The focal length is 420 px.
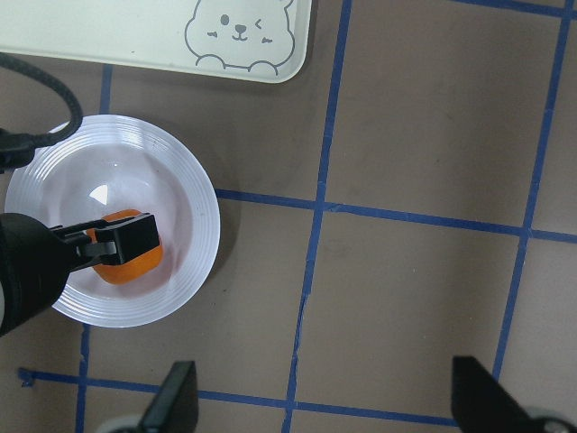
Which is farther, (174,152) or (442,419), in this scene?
(442,419)

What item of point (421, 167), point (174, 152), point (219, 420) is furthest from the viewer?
point (219, 420)

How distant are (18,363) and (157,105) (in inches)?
13.36

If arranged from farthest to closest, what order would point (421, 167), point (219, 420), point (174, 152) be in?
1. point (219, 420)
2. point (421, 167)
3. point (174, 152)

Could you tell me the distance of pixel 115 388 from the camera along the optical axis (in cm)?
49.1

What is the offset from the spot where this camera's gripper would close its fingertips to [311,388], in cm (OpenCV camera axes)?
(1.3, 14.5, 33.5)

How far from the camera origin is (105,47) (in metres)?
0.439

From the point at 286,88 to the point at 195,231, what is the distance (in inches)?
7.11

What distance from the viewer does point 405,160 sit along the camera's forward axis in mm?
462

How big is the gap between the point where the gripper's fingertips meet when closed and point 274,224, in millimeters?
314

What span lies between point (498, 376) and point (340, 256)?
0.240 m

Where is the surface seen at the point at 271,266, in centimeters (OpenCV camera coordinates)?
(-2.1, 5.7, 47.6)

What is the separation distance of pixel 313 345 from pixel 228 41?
0.350 metres

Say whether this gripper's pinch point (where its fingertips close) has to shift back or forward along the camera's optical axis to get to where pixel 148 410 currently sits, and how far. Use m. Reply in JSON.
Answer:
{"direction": "back", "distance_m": 0.046}

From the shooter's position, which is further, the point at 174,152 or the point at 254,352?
the point at 254,352

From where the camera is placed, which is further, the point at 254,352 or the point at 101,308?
the point at 254,352

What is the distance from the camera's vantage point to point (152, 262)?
421 mm

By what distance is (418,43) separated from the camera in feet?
1.465

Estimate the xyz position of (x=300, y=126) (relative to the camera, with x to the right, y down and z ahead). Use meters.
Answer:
(0.011, -0.098, 0.456)

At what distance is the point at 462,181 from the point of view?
18.37 inches

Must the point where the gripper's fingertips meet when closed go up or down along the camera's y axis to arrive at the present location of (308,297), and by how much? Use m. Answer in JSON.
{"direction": "down", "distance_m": 0.035}

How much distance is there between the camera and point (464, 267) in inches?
18.88

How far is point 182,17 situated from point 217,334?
0.348 m

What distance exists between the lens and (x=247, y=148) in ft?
1.502

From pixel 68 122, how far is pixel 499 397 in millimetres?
470

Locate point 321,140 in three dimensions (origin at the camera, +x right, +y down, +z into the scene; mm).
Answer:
(34, -83, 458)

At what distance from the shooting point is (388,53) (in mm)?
447
